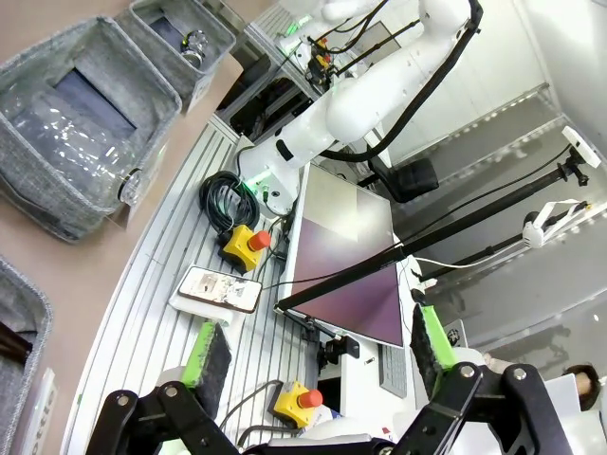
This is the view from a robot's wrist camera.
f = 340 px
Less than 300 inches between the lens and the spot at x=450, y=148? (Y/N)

Y

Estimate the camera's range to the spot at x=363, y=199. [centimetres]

approximately 122.4 centimetres

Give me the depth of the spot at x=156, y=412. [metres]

approximately 0.088 metres

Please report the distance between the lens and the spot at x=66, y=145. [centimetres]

approximately 38.9 centimetres

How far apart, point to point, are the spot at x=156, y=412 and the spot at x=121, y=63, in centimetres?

approximately 55.5 centimetres

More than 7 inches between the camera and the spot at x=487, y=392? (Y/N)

N

